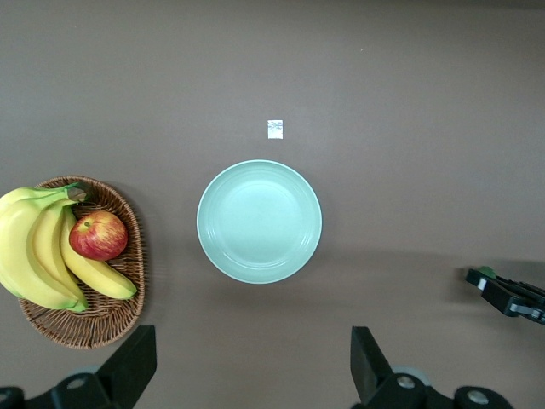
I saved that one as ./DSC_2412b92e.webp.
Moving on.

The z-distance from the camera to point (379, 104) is 531 millimetres.
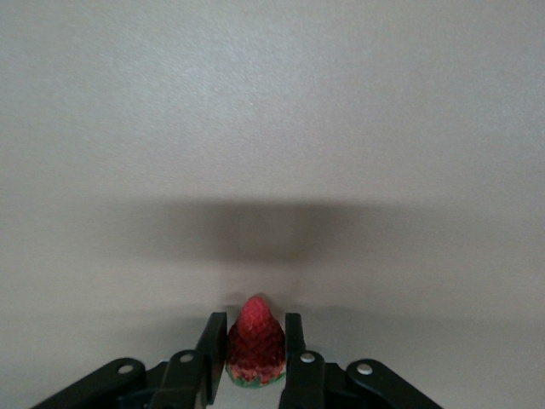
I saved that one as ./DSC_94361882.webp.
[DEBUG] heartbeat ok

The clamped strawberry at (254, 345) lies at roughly 147 millimetres from the camera.
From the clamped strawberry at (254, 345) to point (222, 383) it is 43 millimetres.
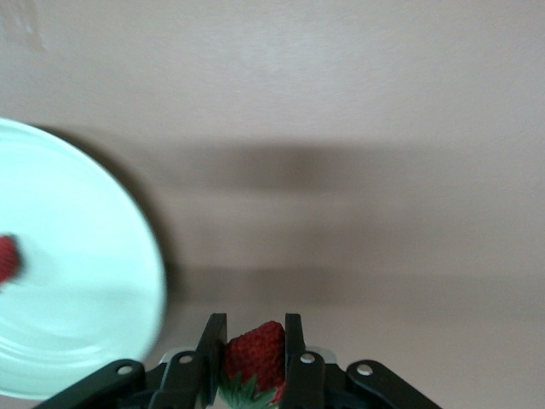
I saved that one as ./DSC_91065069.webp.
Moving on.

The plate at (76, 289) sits 236 millimetres from the camera.
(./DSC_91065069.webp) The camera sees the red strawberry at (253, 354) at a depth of 135 millimetres.
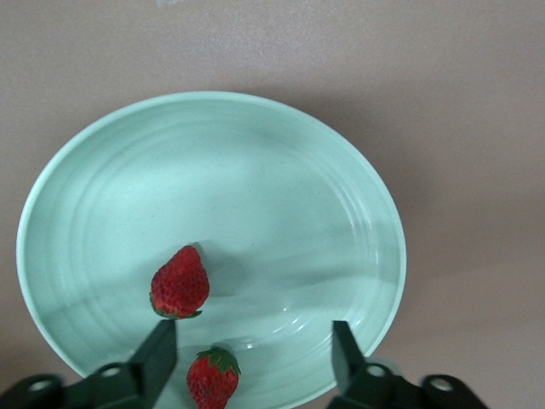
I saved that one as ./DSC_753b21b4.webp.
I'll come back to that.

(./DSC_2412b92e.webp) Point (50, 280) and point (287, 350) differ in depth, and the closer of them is point (50, 280).
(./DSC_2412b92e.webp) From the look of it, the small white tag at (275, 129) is 535 millimetres from the camera.
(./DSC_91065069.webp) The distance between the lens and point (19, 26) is 194 millimetres.
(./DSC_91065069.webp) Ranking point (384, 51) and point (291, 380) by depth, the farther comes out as point (384, 51).
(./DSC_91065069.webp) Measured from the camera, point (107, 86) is 201 millimetres away.
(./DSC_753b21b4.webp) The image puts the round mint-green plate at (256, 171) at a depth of 173 millimetres.
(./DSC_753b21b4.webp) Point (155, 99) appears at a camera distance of 139 millimetres.
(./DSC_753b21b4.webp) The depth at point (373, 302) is 192 millimetres.
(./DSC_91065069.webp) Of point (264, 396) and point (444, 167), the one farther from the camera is point (444, 167).
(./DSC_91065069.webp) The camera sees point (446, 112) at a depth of 195 millimetres.
